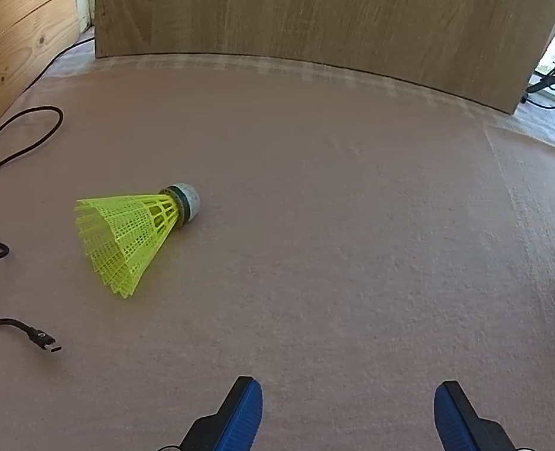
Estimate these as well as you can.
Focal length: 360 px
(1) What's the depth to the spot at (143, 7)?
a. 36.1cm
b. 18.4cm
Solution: a.
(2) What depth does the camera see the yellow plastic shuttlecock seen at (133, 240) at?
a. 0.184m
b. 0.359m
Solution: a.
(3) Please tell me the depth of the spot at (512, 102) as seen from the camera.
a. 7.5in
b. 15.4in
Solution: b.
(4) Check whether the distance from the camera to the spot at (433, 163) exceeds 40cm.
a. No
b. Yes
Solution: a.
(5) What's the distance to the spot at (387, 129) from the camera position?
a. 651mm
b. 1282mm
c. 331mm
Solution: c.
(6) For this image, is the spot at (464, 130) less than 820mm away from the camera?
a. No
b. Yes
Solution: b.
